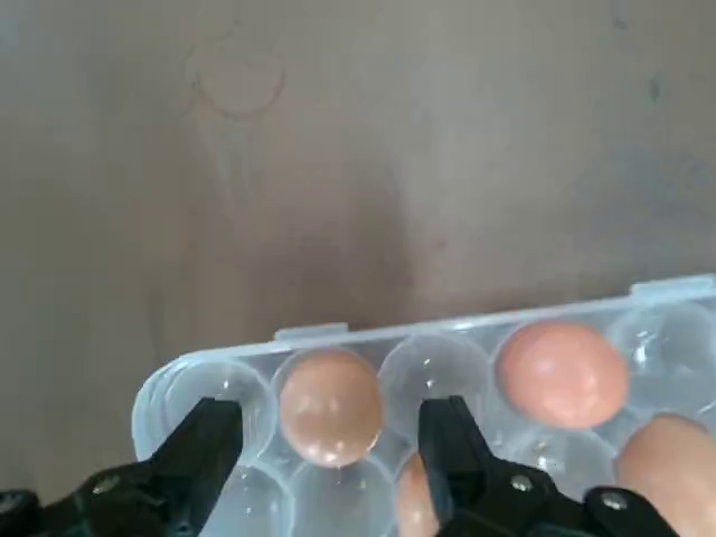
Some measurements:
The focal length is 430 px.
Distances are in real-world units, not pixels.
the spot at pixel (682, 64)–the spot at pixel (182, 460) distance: 24.5 cm
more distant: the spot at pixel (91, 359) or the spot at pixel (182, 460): the spot at pixel (91, 359)
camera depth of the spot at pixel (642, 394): 18.6 cm
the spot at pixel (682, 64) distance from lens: 18.9 cm
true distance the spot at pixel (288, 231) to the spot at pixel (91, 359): 12.3 cm
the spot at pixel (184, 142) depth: 20.6 cm
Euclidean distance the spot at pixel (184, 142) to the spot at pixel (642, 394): 23.7 cm
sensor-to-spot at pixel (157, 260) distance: 21.2 cm
